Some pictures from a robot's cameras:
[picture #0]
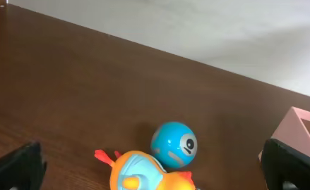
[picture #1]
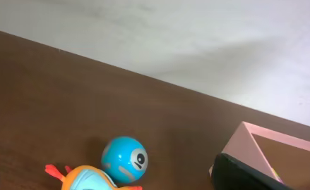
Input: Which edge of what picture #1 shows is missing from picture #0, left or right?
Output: right
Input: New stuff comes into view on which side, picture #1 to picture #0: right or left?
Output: left
